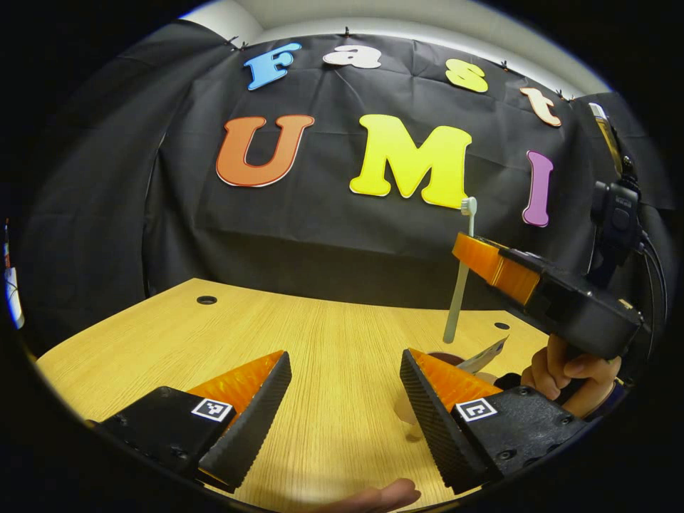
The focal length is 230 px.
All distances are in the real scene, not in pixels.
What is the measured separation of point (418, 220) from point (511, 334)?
435mm

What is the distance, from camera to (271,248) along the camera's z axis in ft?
1.876

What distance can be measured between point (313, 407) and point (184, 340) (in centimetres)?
24.2

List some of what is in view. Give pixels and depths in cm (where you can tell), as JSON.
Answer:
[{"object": "toothbrush", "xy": [459, 285]}, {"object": "desktop", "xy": [324, 342], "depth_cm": 38.1}, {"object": "cup", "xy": [410, 410]}]

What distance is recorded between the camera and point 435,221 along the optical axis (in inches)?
21.61

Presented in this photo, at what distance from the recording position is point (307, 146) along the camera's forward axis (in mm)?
547

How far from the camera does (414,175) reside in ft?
1.752

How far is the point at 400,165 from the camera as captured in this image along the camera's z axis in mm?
532

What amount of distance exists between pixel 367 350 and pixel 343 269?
264 mm

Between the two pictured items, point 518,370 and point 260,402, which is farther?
point 518,370

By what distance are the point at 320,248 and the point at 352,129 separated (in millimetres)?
382

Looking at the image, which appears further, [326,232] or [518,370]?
[326,232]

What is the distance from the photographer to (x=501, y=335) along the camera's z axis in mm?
440

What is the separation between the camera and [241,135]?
0.542 meters

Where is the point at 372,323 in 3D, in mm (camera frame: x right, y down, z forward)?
(67, 170, 484)

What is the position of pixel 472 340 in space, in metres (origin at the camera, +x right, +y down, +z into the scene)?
(0.295, 0.215, 0.423)

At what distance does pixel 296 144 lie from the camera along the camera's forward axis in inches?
21.52
